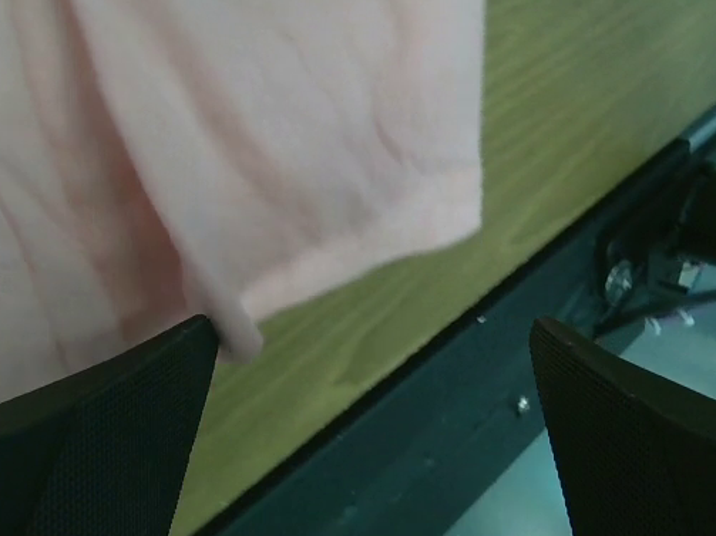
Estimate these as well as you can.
**distance camera the surface at (538, 431)
(in inches) Roughly is fine.**
14 in.

**What is the depth value of the surface at (574, 225) in inches? Roughly is fine.**
12 in.

**I'd like to know how much farther the surface at (516, 421) is than the surface at (214, 521) from where the camera is. (in inches) Roughly is fine.**
5 in.

**Of the surface at (497, 174) and the surface at (369, 46), which has the smaller depth?**
The surface at (369, 46).

**I'd like the distance from the camera to the surface at (46, 350). (in inches) Roughly is fine.**
6 in.

**Estimate how far the surface at (497, 174) lies from the surface at (214, 521) in the physical scene. (in inches) Roughly is fine.**
7 in.

